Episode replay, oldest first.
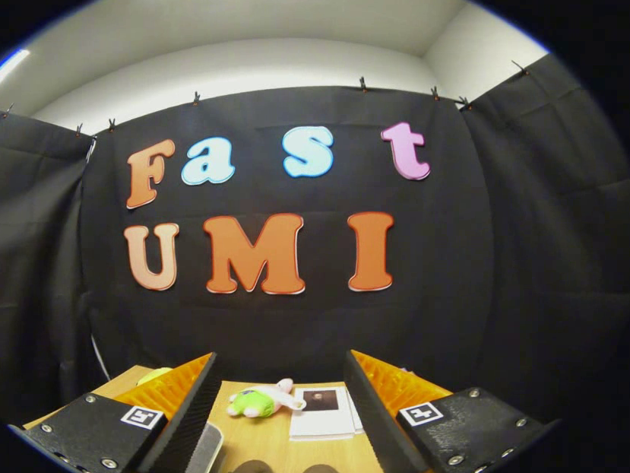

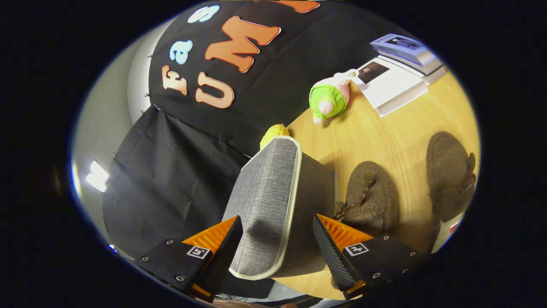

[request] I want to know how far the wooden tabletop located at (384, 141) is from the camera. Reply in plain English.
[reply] It's roughly 216 mm from the lens.
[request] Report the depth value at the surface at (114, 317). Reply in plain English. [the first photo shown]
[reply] It's roughly 778 mm from the lens.
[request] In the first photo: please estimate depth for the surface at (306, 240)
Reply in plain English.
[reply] 834 mm from the camera.
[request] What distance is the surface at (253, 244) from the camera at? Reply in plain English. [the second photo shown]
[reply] It's roughly 131 mm from the lens.
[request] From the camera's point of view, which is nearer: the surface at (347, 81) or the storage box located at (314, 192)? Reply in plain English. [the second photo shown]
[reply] It looks like the storage box located at (314, 192) is nearer.
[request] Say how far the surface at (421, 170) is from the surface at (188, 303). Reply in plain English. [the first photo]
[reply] Close to 1058 mm.
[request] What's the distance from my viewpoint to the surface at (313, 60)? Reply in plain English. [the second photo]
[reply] 445 mm, roughly.
